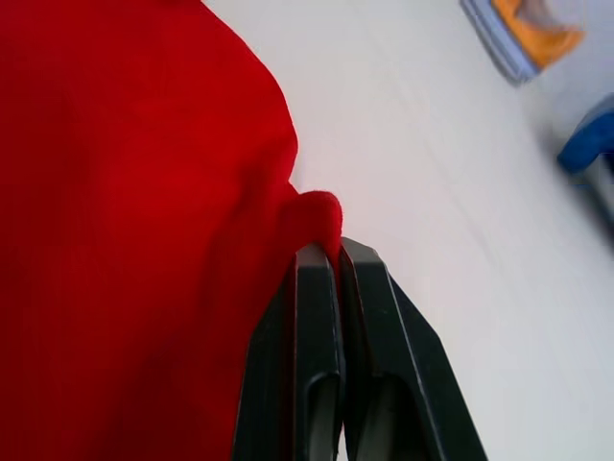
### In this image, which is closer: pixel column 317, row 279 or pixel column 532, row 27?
Pixel column 317, row 279

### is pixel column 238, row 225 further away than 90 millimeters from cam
Yes

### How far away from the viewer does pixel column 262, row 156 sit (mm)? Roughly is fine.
149 millimeters

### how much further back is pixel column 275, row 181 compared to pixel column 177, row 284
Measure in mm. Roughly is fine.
33 millimeters

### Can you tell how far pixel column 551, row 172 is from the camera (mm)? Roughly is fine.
344 millimeters

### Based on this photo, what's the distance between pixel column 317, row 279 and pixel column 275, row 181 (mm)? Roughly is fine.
78 millimeters

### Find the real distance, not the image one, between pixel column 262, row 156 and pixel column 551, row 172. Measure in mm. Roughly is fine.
313 millimeters

